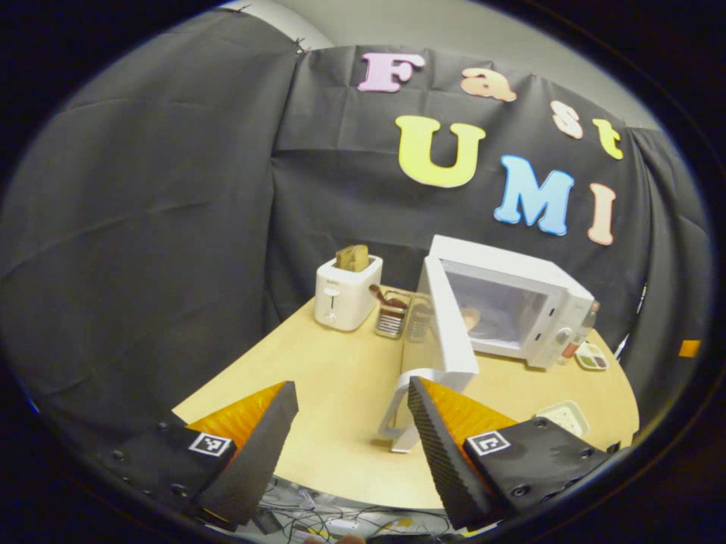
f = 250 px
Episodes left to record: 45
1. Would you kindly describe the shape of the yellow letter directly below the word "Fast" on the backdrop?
It is shaped like a capital U.
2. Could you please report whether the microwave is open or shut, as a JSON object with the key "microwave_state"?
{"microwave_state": "open"}
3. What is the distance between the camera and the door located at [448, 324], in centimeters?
About 26.6 cm
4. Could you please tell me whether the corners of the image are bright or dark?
The corners of the image are dark.
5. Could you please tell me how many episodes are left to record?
There are 45 episodes left to record.
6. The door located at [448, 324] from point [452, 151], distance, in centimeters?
About 82.1 cm
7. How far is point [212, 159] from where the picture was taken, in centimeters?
About 58.0 cm
